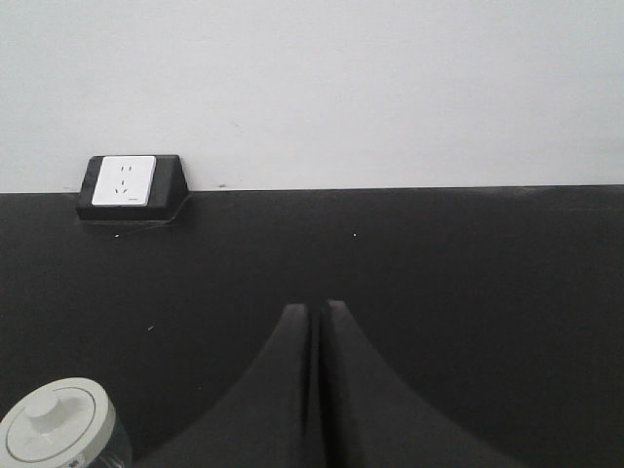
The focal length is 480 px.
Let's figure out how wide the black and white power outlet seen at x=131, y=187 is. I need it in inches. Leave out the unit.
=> 4.1
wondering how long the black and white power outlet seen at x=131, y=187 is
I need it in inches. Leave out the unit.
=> 6.1
